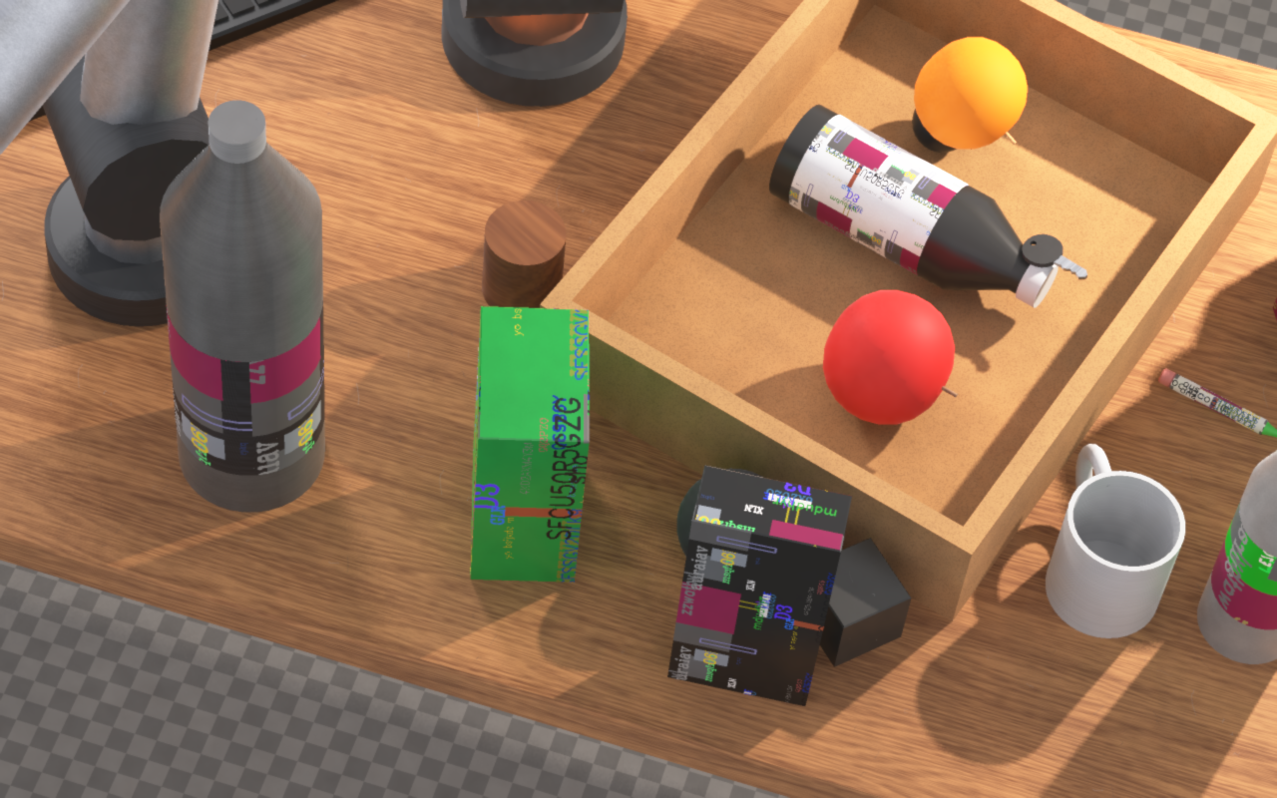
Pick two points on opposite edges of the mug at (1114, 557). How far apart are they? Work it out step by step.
Physical size: about 10.0 cm
Edges: (1093, 636), (1137, 474)
Size in the image = sqrt((1137 - 1093)^2 + (636 - 474)^2) = 168 px
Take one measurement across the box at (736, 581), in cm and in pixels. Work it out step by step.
Physical size: about 8.1 cm
Edges: (684, 571), (829, 601)
Size in the image = sqrt((829 - 684)^2 + (601 - 571)^2) = 148 px
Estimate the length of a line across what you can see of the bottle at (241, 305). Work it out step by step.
Physical size: about 8.6 cm
Edges: (166, 307), (322, 304)
Size in the image = sqrt((322 - 166)^2 + (307 - 304)^2) = 156 px
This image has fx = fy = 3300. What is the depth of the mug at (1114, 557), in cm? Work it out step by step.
Depth = focal length * physical size / size in the image = 3300 * 10.0 / 168 = 196.4 cm
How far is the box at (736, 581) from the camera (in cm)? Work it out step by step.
Depth = focal length * physical size / size in the image = 3300 * 8.1 / 148 = 180.6 cm
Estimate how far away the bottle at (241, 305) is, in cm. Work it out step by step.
Depth = focal length * physical size / size in the image = 3300 * 8.6 / 156 = 181.9 cm
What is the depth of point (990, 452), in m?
2.019
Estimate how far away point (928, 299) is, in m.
2.082
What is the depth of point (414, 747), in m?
2.929
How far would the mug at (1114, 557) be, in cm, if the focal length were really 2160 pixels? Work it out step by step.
Depth = focal length * physical size / size in the image = 2160 * 10.0 / 168 = 128.6 cm
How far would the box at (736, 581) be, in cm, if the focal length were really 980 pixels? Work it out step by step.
Depth = focal length * physical size / size in the image = 980 * 8.1 / 148 = 53.6 cm
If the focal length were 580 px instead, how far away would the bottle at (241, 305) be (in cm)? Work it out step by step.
Depth = focal length * physical size / size in the image = 580 * 8.6 / 156 = 32.0 cm
